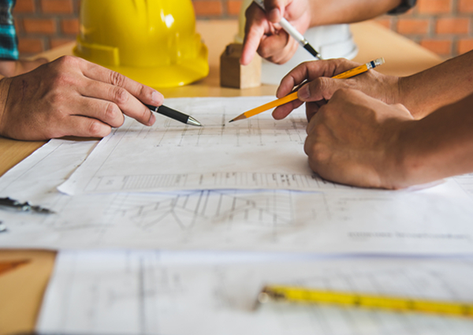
* **the yellow pencil at (294,94) z distance from camera:** 52.0 cm
* **the small wooden block distance to camera:** 65.9 cm
* **distance camera to the black ballpoint pen:** 51.7 cm
* **the point at (155,266) observed depth:** 33.3 cm
* **the point at (124,195) z distance from camera:** 39.8 cm
* **depth reading for the point at (389,257):** 33.7 cm
